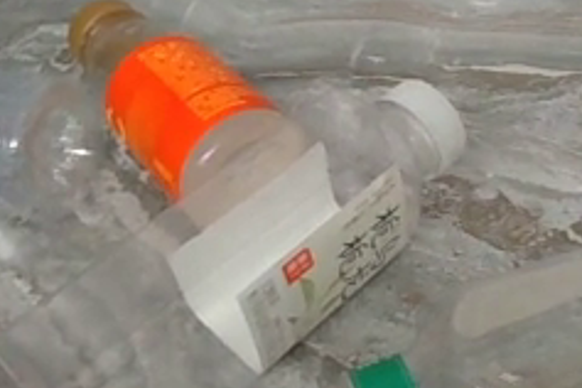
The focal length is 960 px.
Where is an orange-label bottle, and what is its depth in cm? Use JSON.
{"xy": [170, 89], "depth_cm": 40.2}
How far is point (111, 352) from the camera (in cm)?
38.7
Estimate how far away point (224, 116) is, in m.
0.381
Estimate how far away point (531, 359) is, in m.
0.364
